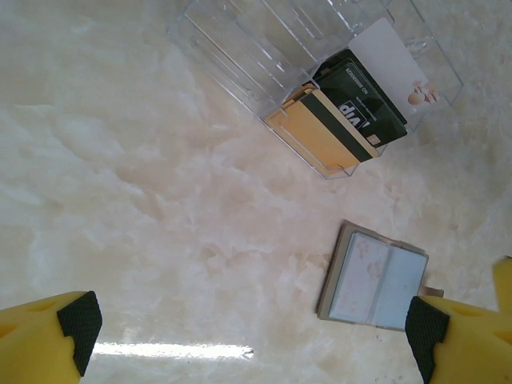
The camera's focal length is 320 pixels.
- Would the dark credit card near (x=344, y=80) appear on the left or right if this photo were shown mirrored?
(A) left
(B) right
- A
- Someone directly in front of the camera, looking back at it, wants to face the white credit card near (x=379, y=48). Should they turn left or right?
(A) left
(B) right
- A
